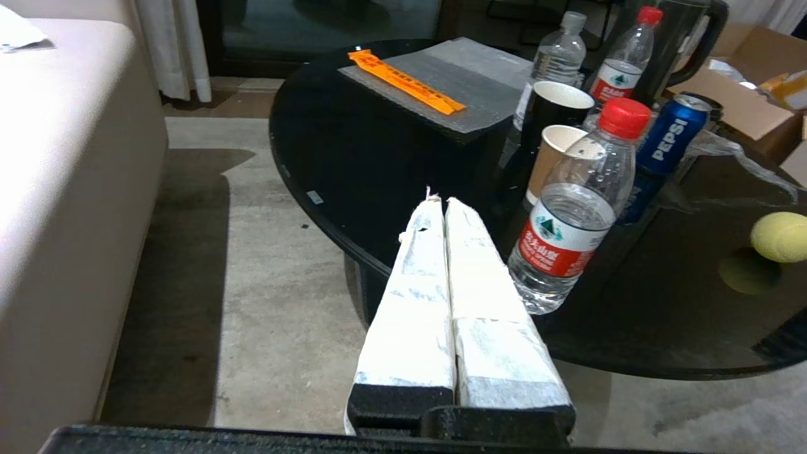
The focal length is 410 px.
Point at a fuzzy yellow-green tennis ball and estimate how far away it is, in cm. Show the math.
Position in the image: (780, 227)
Endpoints: (778, 212), (778, 261)
Apparent span = 261 - 212 = 49 px
Real span ~ 6.3 cm
Distance = focal length * real span / apparent span = 410 * 6.3 / 49 = 52.7 cm
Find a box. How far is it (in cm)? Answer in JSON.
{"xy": [766, 54], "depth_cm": 177.5}
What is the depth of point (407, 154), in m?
0.607
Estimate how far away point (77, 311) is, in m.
0.483
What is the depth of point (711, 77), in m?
1.685
